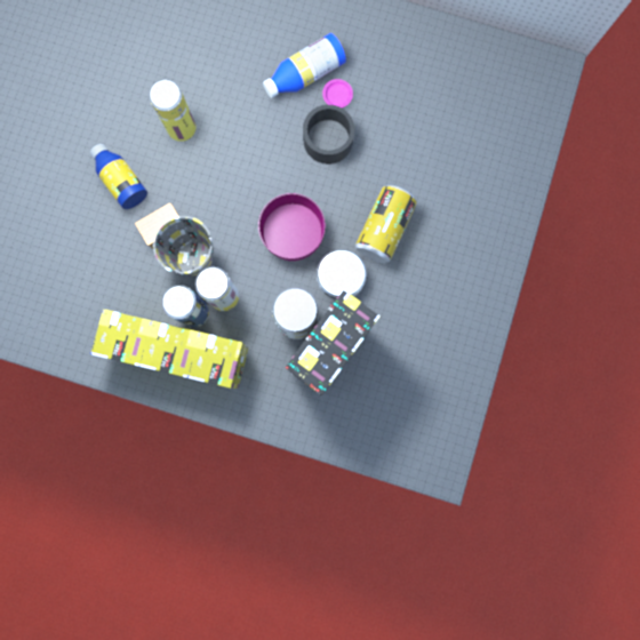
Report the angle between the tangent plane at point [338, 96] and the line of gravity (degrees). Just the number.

89

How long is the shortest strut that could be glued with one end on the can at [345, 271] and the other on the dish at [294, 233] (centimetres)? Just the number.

1.9

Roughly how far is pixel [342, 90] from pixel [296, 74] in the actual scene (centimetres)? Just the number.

9.7

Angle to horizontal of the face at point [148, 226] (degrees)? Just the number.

0

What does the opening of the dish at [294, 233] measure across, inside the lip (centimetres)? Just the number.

11.2

